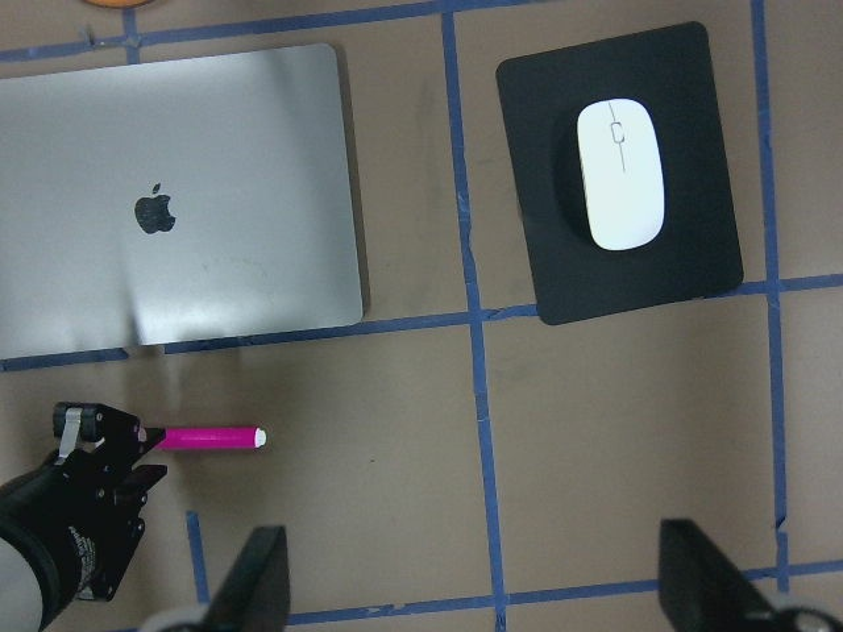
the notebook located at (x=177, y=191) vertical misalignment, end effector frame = 0.119 m up.
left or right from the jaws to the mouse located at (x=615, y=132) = Right.
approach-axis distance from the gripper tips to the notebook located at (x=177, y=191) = 0.333 m.
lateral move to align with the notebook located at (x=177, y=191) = 0.206 m left.
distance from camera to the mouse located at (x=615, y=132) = 0.457 m.
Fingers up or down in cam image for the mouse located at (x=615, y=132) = Up.
